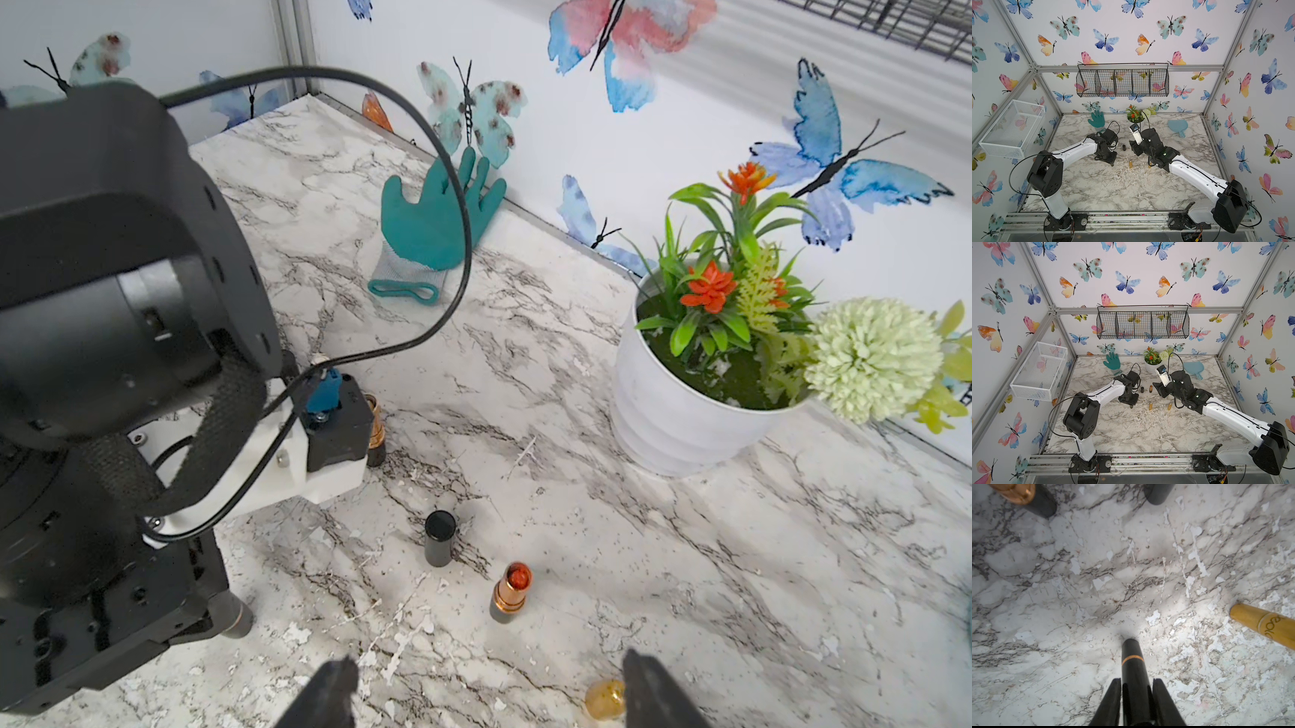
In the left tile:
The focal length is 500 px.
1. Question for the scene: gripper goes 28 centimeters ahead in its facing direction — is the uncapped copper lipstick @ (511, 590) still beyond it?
no
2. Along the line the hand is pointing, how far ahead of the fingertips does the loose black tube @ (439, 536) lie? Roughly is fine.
approx. 18 centimeters
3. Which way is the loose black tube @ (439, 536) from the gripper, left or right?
left
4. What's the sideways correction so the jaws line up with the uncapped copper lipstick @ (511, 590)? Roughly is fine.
right by 2 centimeters
